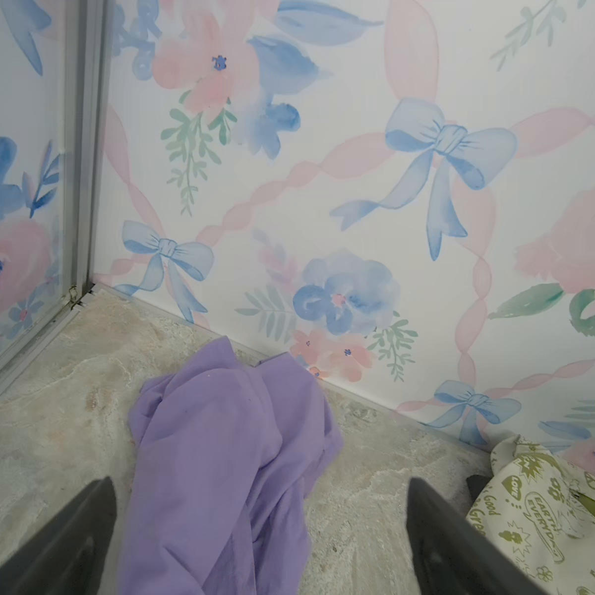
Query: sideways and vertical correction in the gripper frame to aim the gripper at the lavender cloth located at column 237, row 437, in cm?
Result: left: 1.9 cm, down: 19.7 cm
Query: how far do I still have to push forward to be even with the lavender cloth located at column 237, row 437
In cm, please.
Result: 20.6 cm
